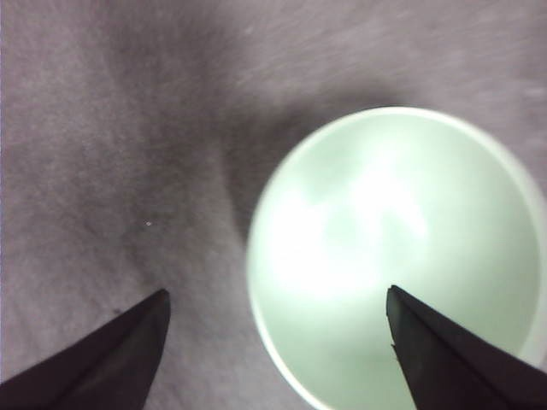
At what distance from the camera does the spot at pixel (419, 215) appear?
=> Seen from the camera, the spot at pixel (419, 215) lies at a depth of 0.212 m.
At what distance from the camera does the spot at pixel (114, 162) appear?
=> Seen from the camera, the spot at pixel (114, 162) lies at a depth of 0.206 m.
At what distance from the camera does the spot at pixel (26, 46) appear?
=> Seen from the camera, the spot at pixel (26, 46) lies at a depth of 0.204 m.
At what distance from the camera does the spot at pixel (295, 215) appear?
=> Seen from the camera, the spot at pixel (295, 215) lies at a depth of 0.196 m.
